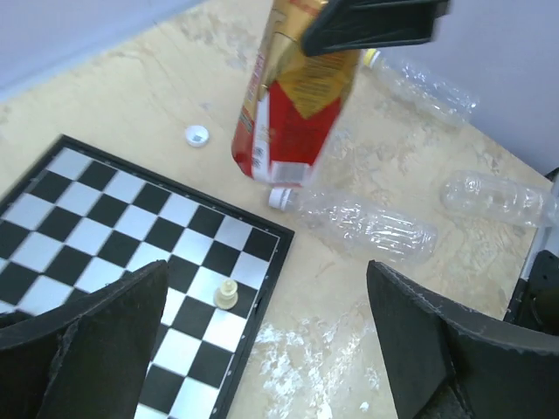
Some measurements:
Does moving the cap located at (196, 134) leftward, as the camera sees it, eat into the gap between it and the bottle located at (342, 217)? no
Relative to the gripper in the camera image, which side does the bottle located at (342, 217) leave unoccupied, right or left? left
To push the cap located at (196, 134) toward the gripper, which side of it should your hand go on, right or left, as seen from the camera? left
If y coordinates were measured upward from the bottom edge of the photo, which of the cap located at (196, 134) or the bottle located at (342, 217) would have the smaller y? the bottle
